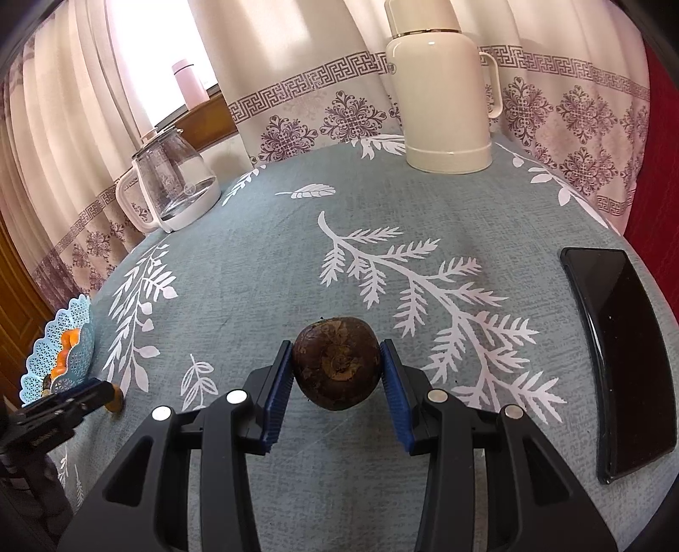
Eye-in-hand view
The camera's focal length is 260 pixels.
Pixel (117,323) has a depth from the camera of 26.6 cm.
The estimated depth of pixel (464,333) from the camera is 13.5 cm.
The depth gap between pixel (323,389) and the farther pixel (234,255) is 17.6 cm.
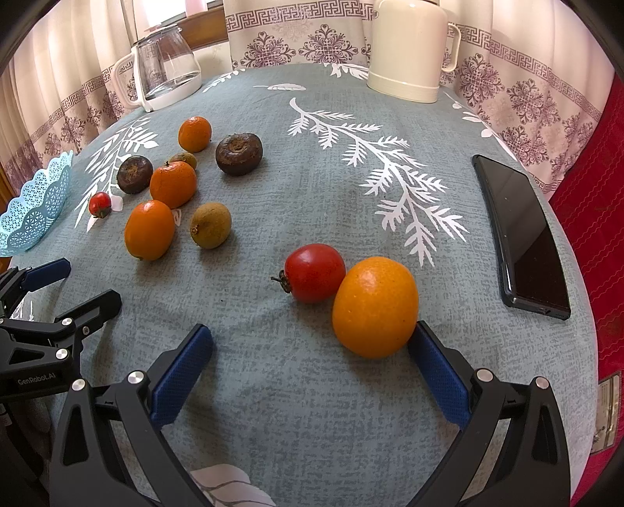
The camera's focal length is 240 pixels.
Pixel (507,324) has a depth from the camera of 10.1 cm.
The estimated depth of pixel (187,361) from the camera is 8.1 cm.
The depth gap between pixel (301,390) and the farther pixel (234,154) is 7.9 cm.
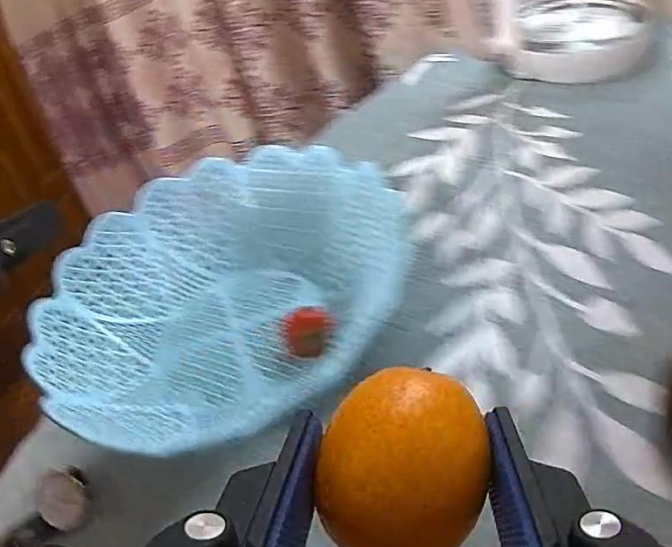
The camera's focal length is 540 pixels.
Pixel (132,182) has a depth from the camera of 147.0 cm.
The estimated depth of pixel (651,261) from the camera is 24.2 cm.
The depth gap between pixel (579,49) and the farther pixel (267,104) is 50.0 cm.
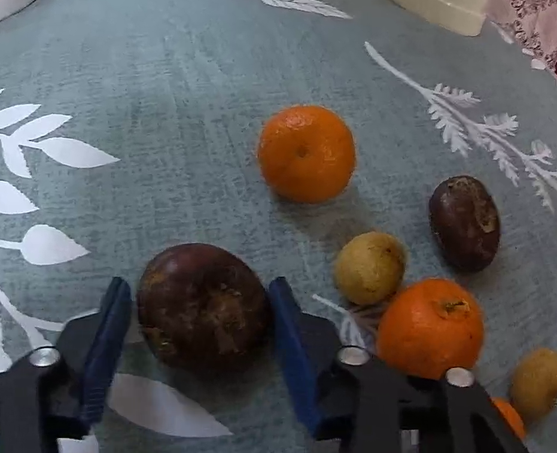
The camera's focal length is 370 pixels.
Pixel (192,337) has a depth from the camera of 9.7 cm.
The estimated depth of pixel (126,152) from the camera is 15.4 cm.
